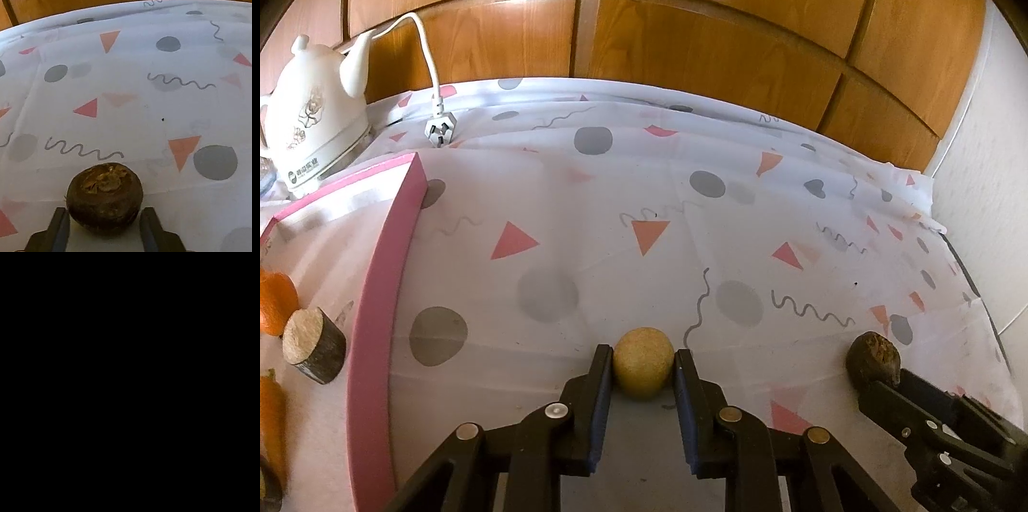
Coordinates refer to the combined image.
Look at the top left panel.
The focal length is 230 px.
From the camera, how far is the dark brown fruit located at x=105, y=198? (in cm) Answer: 11.5 centimeters
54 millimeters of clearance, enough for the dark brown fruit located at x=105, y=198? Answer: yes
